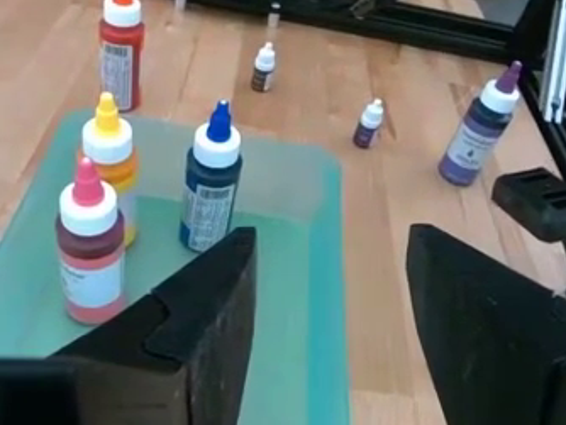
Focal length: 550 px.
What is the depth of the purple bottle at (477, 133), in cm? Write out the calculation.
Physical size ≈ 11.8 cm
Edge pixels: (449, 182), (519, 63)
Apparent size = √((519 - 449)² + (182 - 63)²) = 138 px
Distance = focal length × physical size / apparent size = 550 × 11.8 / 138 = 47.0 cm
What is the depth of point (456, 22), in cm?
70.0
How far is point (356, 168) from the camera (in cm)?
48.0
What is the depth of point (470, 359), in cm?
7.8
